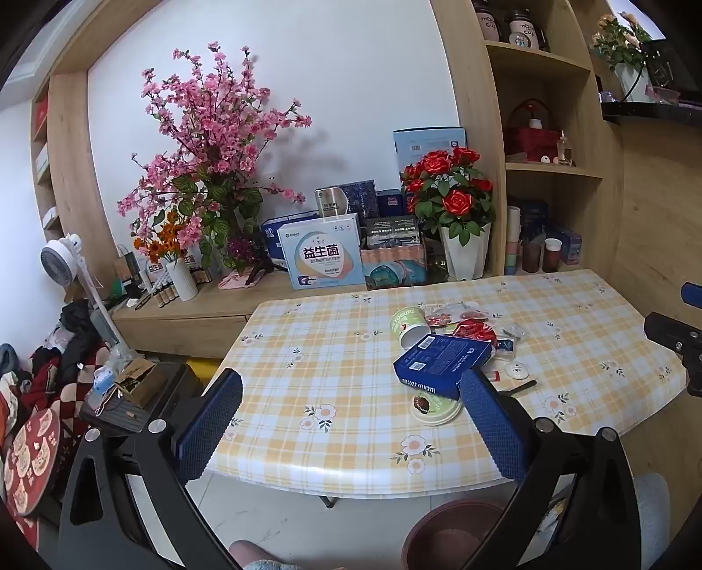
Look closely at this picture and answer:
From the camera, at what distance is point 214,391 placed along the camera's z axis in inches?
3.36

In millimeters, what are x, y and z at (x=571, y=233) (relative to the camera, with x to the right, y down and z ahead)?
(858, -225, 766)

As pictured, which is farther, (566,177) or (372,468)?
(566,177)

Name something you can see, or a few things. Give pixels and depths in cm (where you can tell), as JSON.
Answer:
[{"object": "red wrapper", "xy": [476, 329], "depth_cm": 52.0}, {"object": "table", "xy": [333, 372], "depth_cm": 55.2}, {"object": "brown bin", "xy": [452, 537]}, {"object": "blue box", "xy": [441, 361], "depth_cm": 44.6}, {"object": "round lid", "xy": [434, 405], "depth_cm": 40.2}, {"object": "tipped yogurt cup", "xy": [410, 329], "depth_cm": 54.3}]

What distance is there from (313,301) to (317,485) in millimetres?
569

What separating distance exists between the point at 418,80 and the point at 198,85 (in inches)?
33.57

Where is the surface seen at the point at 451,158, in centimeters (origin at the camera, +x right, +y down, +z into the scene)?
(29.6, -38.4, 67.2)

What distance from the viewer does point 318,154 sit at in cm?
100.7

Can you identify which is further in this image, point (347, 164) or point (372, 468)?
point (347, 164)

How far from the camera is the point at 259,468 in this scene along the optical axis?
1.228 feet

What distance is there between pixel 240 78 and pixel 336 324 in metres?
1.112

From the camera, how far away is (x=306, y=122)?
2.564 feet

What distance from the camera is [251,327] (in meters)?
0.767

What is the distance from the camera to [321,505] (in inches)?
26.44

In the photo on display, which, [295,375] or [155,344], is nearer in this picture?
[295,375]

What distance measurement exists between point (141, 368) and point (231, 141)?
0.930 m

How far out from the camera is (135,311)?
45.23 inches

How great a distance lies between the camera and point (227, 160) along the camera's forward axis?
2.635ft
